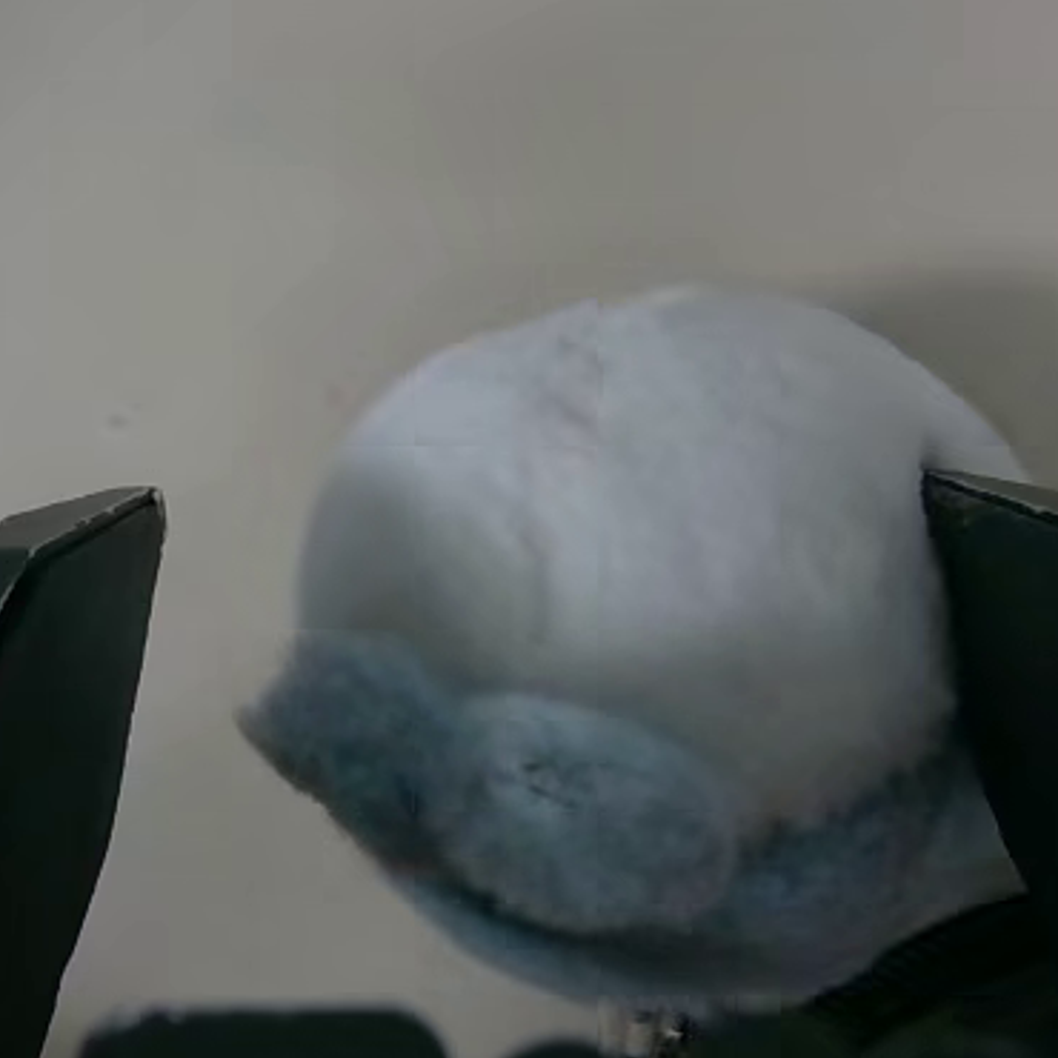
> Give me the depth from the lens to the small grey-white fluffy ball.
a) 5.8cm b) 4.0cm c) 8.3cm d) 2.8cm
c
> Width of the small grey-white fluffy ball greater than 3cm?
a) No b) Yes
b
